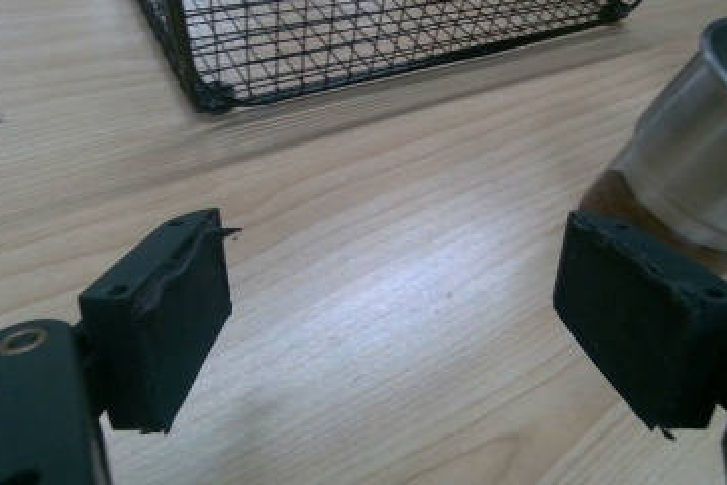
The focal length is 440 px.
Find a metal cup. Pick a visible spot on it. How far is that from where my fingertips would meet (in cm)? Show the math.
Where the fingertips would meet: pixel (385, 223), depth ≈ 10.8 cm
Metal cup: pixel (719, 142), depth ≈ 14.0 cm
Ahead = object depth − fingertip depth = 14.0 − 10.8 = 3.2 cm
Right of the fingertips ≈ 10.9 cm
Down from the fingertips ≈ -2.8 cm
Total distance = √(ahead² + right² + down²) = √(3.2² + 10.9² + (-2.8)²) = 11.7 cm
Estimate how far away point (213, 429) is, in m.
0.135
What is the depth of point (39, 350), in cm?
6.3
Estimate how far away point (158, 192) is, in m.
0.179
